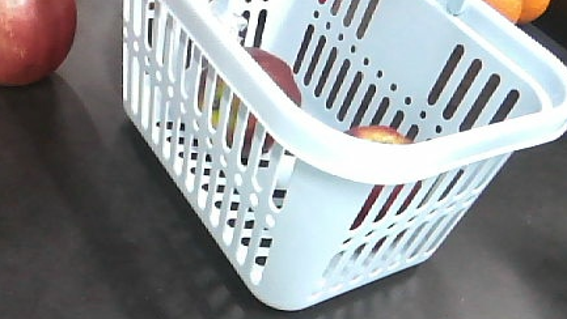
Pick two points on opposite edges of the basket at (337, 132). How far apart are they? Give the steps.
Physical span ~ 26.3 cm
Edge pixels: (140, 132), (562, 132)
Span in the image = 562 - 140 = 422 px
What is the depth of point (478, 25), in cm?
40.3
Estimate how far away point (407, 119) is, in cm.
45.6
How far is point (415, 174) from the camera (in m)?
0.285
